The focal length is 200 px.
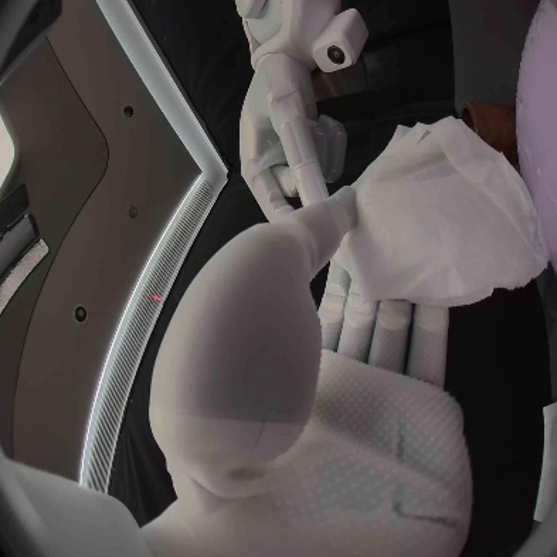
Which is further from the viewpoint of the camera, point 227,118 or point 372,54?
point 227,118

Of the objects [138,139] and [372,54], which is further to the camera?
[138,139]

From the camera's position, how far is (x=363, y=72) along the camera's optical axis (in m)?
0.67

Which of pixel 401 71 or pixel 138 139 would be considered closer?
pixel 401 71

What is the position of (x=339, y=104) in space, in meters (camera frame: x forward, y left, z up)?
(0.864, -0.333, 0.787)

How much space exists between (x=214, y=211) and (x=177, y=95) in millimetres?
813

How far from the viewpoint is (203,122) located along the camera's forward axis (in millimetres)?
1276

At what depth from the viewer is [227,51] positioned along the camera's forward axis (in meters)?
0.78

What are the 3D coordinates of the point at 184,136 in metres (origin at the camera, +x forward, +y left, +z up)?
(1.218, 0.736, 0.849)

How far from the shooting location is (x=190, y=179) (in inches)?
52.13

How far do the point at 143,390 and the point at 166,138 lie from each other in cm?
138.9

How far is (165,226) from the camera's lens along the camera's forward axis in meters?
1.24

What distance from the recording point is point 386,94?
69.2 centimetres

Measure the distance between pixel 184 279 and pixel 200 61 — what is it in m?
1.19

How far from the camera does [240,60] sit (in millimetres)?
799

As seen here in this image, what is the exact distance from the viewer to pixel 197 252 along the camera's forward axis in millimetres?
1313

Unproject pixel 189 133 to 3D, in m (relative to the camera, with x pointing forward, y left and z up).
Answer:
(1.236, 0.713, 0.878)

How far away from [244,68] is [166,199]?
877mm

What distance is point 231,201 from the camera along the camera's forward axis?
1.36 m

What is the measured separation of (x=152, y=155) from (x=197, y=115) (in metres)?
0.45

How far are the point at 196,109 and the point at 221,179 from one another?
51.7cm
